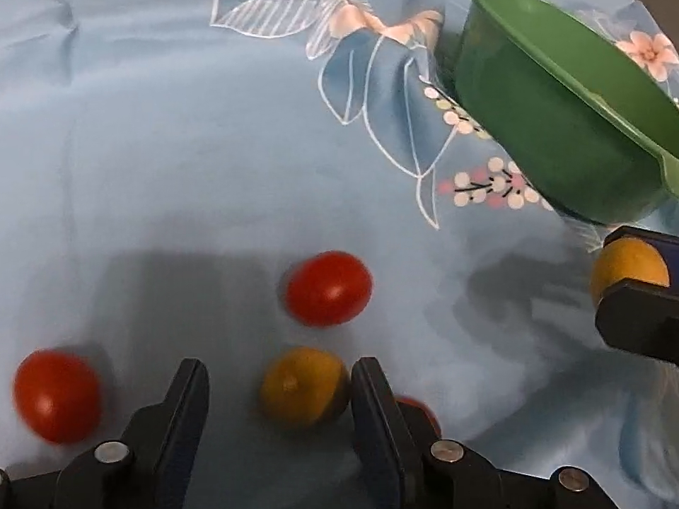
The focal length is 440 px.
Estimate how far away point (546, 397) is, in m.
0.140
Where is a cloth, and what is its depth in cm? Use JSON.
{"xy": [85, 106], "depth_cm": 20.0}
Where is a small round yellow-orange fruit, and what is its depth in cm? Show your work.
Position in the image: (305, 380)
Edge pixels: (304, 347), (304, 428)
Size in the image = 428 - 347 = 81 px
Real size ≈ 2.4 cm
Distance from the camera = focal length * real size / size in the image = 440 * 2.4 / 81 = 13.0 cm
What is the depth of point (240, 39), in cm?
23.8
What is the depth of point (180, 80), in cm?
22.3
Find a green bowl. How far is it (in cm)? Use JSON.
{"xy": [592, 131], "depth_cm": 17.1}
